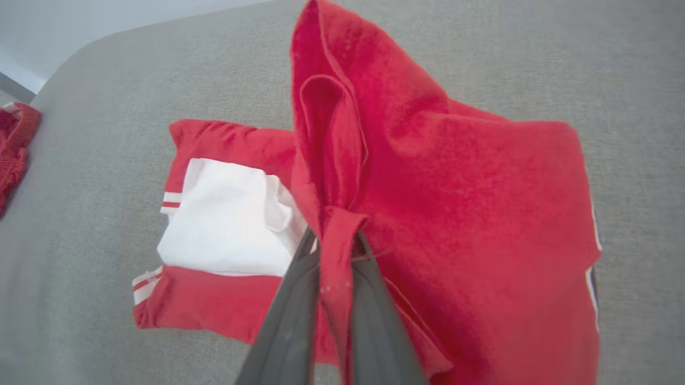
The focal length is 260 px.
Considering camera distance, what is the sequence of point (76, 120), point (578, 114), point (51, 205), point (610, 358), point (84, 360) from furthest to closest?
point (76, 120) → point (51, 205) → point (84, 360) → point (578, 114) → point (610, 358)

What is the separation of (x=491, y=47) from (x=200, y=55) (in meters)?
0.304

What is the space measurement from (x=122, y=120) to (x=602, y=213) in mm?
428

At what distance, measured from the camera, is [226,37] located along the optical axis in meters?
0.306

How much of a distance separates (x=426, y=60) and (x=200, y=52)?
258mm

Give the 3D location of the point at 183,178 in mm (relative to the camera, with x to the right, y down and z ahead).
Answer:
(-118, -25, 191)

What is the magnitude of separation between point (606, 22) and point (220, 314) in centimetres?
36.9

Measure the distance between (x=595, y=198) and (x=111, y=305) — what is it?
358 mm

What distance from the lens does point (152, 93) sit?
28.7 centimetres

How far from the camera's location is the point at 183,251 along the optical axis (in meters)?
0.176

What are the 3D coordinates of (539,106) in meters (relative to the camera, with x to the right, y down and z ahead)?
(0.134, -0.072, 0.176)

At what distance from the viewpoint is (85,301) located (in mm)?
219

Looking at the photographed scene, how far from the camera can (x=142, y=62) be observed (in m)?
0.323

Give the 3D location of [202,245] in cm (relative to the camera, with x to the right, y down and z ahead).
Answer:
(-9.3, 2.2, 17.1)

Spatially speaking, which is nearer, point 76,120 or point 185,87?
point 185,87

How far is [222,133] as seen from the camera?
194 millimetres

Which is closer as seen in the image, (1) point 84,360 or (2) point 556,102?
(2) point 556,102

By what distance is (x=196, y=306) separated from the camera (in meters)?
0.182

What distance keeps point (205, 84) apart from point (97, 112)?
15.7 cm

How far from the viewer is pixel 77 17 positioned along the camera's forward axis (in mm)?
569

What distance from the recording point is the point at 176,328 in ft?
0.615

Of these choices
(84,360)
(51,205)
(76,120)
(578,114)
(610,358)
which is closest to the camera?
(610,358)

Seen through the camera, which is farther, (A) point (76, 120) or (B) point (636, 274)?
(A) point (76, 120)
